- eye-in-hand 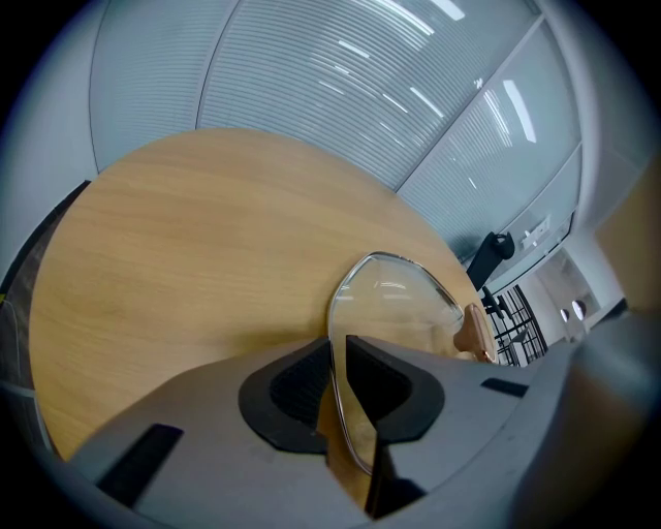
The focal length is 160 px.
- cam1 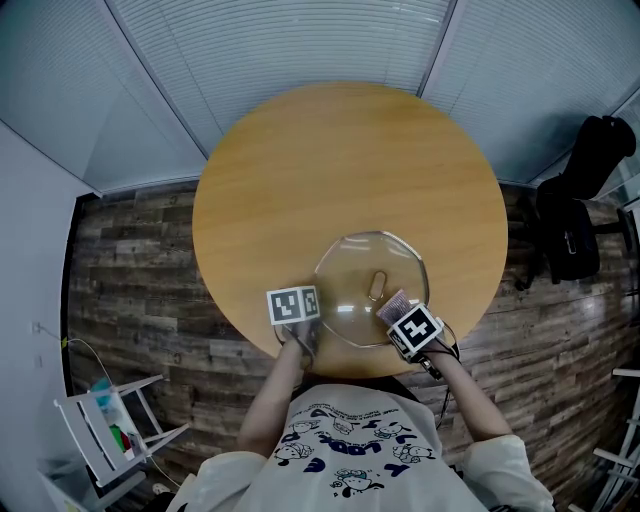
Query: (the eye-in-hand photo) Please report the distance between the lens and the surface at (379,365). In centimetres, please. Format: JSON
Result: {"result_cm": 7.0}
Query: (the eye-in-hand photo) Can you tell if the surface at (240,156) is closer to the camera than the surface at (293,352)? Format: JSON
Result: {"result": false}
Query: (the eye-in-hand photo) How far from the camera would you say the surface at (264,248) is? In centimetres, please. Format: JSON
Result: {"result_cm": 14.1}
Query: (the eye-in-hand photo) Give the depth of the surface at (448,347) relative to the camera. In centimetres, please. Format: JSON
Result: {"result_cm": 18.4}
